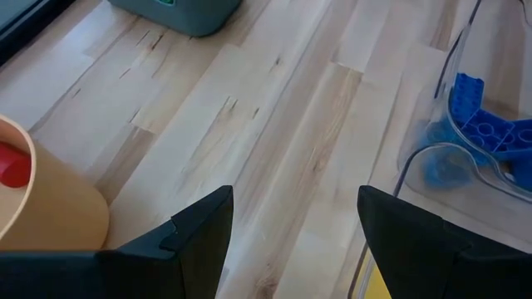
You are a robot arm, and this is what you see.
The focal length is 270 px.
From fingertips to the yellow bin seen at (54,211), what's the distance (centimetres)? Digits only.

14.4

